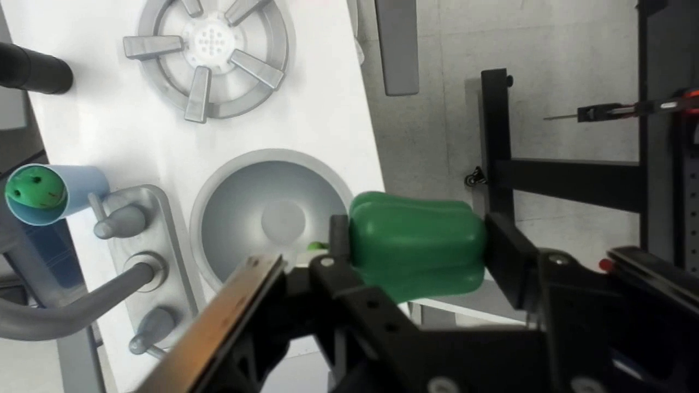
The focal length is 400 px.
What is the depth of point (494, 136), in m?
1.17
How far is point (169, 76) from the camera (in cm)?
35.9
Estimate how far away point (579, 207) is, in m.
1.34
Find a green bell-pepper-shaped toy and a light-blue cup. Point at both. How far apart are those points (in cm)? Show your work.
Green bell-pepper-shaped toy: pixel (418, 246), depth ≈ 14.2 cm
Light-blue cup: pixel (87, 188), depth ≈ 33.6 cm
Offset across the image ≈ 24.6 cm
Depth offset = 33.6 − 14.2 = 19.4 cm
Straight-line distance = √(offset across the image² + depth offset²) = √(24.6² + 19.4²) = 31.3 cm
